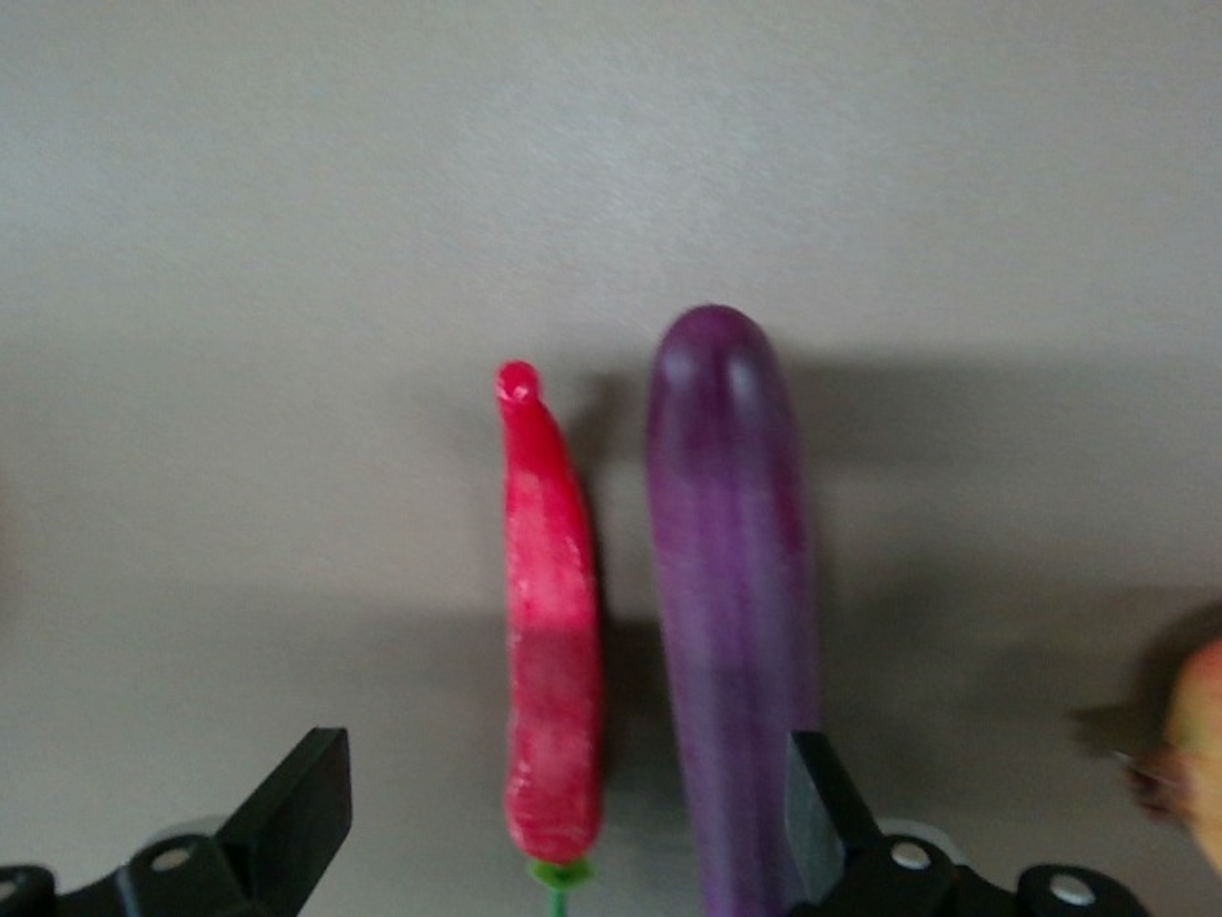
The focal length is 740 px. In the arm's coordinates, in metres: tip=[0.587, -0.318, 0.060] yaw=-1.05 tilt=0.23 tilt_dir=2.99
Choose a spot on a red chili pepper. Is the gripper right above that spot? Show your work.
Red chili pepper: at (550, 652)
Spot straight below the gripper: (615, 606)
Gap right in the picture ≈ -0.017 m
Gap up in the picture ≈ -0.008 m
Picture right, in the arm's axes = (cos(yaw), sin(yaw)) = (cos(-1.05), sin(-1.05)) = (0.498, -0.867)
Picture up, in the arm's axes = (-sin(yaw), cos(yaw)) = (0.867, 0.498)
Move = gap right · picture right + gap up · picture up = -0.017 · (0.498, -0.867) + (-0.008) · (0.867, 0.498) = (-0.015, 0.011) m
New position = tip + move = (0.587, -0.318) + (-0.015, 0.011) = (0.572, -0.307) m
Distance to move = √((-0.015)² + 0.011²) = 0.019 m
Lined up (within 0.02 m)? 0.019 < 0.02, so yes
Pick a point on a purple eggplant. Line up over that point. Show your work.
Purple eggplant: at (736, 595)
Spot straight below the gripper: (615, 606)
Gap right in the picture ≈ 0.036 m
Gap up in the picture ≈ 0.022 m
Picture right, in the arm's axes = (cos(yaw), sin(yaw)) = (cos(-1.05), sin(-1.05)) = (0.498, -0.867)
Picture up, in the arm's axes = (-sin(yaw), cos(yaw)) = (0.867, 0.498)
Move = gap right · picture right + gap up · picture up = 0.036 · (0.498, -0.867) + 0.022 · (0.867, 0.498) = (0.037, -0.020) m
New position = tip + move = (0.587, -0.318) + (0.037, -0.020) = (0.624, -0.338) m
Distance to move = √(0.037² + (-0.020)²) = 0.042 m
Lined up before the move (within 0.02 m)? 0.042 ≥ 0.02, so no
